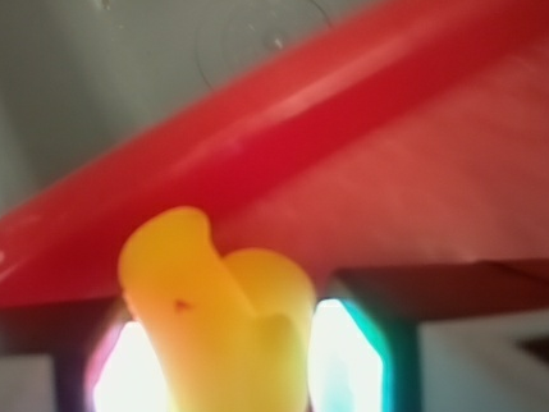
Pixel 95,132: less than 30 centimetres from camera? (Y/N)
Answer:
Y.
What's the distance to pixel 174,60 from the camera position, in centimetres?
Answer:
Around 14.4 centimetres.
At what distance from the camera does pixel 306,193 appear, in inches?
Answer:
Around 3.0 inches.
